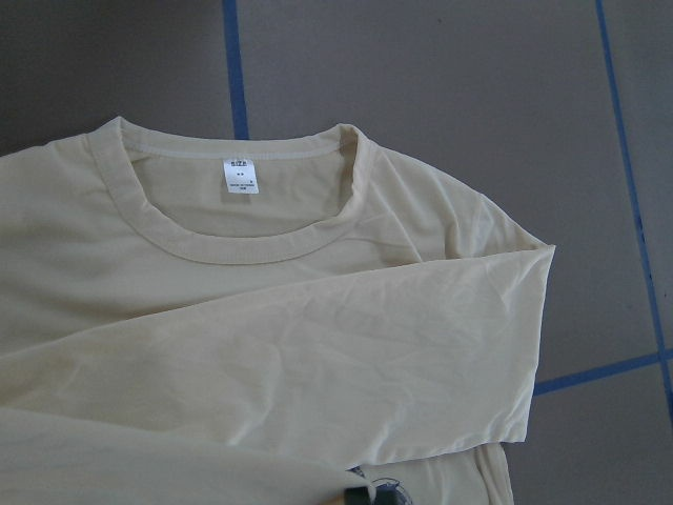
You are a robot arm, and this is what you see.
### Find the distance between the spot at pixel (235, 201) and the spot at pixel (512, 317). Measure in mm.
Straight line: 233 mm.

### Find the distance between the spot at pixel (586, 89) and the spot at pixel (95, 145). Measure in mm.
Straight line: 456 mm.

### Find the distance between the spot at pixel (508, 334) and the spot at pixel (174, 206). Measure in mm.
Straight line: 266 mm.

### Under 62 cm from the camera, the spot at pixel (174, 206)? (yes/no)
yes

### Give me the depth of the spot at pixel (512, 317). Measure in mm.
The camera is 389 mm from the spot at pixel (512, 317).

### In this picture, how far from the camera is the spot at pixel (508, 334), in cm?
The depth is 38.5 cm.

